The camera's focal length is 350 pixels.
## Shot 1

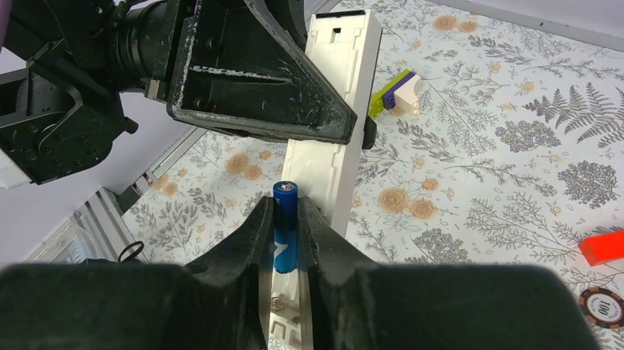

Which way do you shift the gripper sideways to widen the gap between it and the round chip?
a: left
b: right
a

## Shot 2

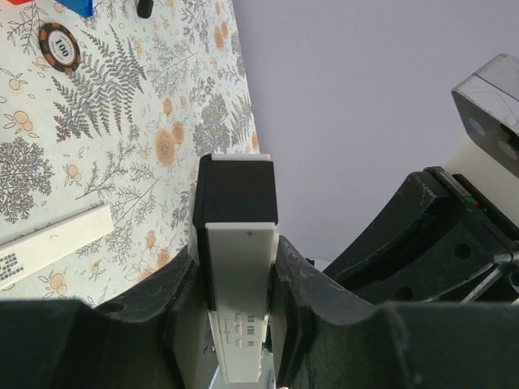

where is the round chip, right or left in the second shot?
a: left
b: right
a

